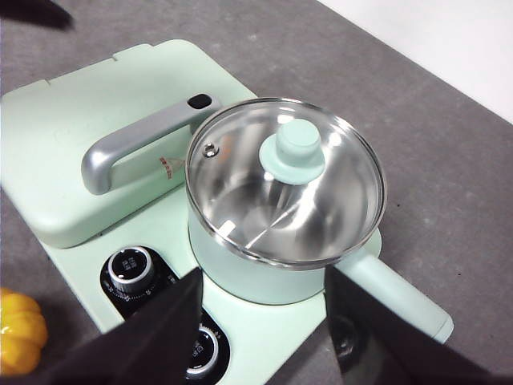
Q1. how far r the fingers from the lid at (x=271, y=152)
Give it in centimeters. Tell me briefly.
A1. The fingertips are 14.6 cm from the lid at (x=271, y=152).

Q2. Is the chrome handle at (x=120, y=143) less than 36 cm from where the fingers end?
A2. yes

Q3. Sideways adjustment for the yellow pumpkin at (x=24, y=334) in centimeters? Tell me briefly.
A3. 18.3 cm left.

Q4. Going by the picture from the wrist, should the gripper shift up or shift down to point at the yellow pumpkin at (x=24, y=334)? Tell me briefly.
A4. Looks like down.

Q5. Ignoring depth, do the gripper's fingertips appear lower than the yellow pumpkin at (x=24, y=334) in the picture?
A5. No.

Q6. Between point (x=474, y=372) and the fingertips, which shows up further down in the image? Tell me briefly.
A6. In the image, point (x=474, y=372) appears further down.

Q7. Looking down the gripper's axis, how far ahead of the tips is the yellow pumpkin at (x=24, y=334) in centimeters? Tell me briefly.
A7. About 11.4 cm.

